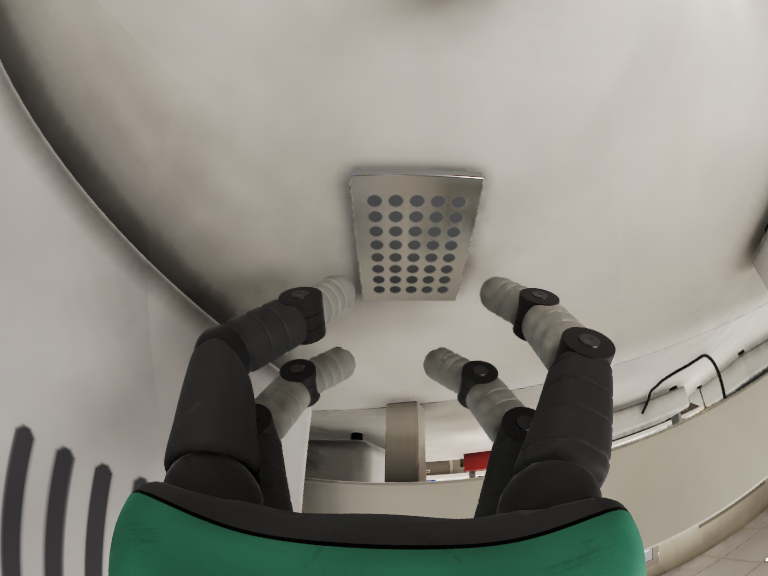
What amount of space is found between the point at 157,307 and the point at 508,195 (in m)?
0.185

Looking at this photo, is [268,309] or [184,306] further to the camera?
[184,306]

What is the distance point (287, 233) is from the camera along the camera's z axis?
145 millimetres

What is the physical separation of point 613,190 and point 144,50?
0.722ft

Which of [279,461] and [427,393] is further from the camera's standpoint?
[427,393]

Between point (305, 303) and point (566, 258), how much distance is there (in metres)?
0.145

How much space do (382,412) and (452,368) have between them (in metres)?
0.290

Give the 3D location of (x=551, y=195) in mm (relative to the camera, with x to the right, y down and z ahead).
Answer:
(78, -43, 121)

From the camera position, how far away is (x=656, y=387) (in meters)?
0.378

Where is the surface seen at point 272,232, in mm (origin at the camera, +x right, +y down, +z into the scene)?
(-57, -28, 144)

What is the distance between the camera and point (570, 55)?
7.1 cm

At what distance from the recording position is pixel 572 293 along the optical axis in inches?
6.96

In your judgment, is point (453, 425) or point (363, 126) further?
point (453, 425)

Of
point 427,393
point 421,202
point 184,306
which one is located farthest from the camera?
point 427,393

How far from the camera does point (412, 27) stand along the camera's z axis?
0.072 m

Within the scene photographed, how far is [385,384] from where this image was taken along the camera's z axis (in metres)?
0.298

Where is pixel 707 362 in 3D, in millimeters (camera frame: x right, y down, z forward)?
(654, 151, 337)

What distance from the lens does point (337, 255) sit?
0.157 metres

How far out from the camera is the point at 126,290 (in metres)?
0.111

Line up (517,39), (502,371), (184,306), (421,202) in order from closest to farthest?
(517,39) < (421,202) < (184,306) < (502,371)

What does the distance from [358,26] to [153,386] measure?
0.179 m

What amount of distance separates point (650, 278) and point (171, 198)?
1.026ft

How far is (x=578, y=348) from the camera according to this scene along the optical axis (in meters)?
0.068
